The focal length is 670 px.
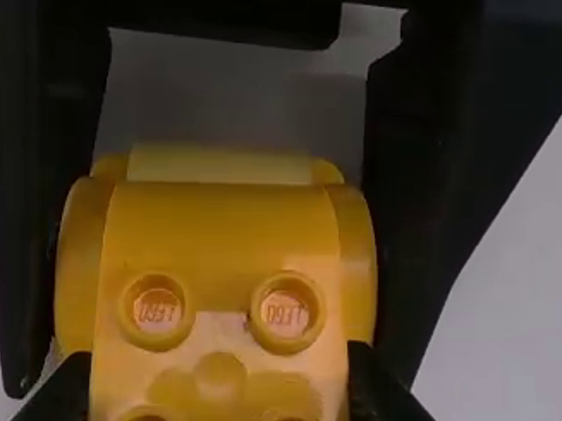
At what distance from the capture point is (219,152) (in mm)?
114

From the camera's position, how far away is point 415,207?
0.106 metres

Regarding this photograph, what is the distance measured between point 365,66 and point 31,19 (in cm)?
9.6

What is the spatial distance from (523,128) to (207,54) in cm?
8.9

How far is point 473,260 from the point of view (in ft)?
0.504

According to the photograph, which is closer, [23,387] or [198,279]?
[198,279]

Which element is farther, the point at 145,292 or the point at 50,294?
the point at 50,294

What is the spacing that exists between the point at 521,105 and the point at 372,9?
0.088 meters

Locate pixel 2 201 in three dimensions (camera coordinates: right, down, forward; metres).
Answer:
(-0.043, -0.001, 0.099)

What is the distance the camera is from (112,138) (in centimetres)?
15.2

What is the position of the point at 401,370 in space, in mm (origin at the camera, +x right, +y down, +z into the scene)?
(19, 26, 115)

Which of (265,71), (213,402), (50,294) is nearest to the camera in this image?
(213,402)

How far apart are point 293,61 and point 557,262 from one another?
0.249 feet

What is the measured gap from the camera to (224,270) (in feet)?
0.292

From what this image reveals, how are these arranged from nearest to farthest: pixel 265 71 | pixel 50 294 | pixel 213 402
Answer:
pixel 213 402, pixel 50 294, pixel 265 71

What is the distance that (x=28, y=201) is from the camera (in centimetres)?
10.0

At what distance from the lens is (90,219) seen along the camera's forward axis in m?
0.103

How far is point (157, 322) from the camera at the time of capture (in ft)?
0.282

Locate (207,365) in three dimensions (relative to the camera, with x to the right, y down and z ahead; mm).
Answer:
(-9, 19, 86)

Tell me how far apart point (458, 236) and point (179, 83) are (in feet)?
0.271

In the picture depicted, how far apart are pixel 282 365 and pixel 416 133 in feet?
0.152

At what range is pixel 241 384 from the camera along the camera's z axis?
8.6 cm
